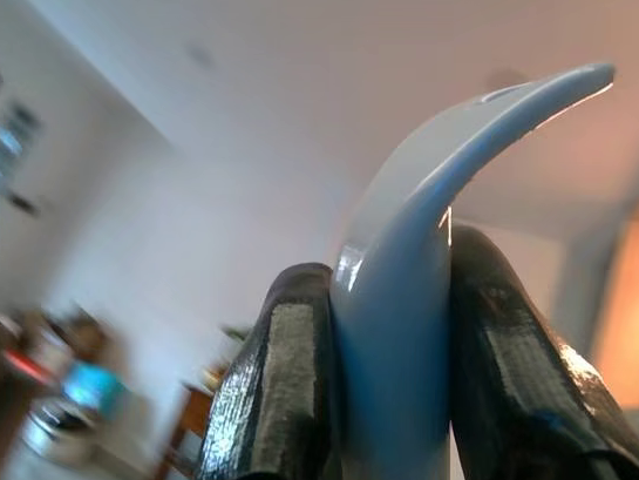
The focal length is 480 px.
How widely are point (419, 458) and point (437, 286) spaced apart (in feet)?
0.10

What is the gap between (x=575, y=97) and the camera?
7.4 centimetres

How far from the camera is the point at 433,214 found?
0.07 metres

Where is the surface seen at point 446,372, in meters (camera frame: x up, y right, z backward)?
(-0.021, 0.020, -0.076)

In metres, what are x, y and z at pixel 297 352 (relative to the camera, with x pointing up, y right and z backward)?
(-0.016, -0.003, -0.065)

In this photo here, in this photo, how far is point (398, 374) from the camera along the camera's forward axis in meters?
0.07

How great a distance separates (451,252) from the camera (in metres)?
0.08

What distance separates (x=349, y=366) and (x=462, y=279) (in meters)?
0.02

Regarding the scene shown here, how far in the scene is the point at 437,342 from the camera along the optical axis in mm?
74

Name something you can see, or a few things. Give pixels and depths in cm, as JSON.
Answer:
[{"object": "dustpan handle", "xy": [421, 205], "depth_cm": 6.9}]

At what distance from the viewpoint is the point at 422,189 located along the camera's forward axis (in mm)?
69

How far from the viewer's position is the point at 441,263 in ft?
0.23

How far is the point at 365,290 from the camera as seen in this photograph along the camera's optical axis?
0.07 metres

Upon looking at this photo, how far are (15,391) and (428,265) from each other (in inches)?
40.90
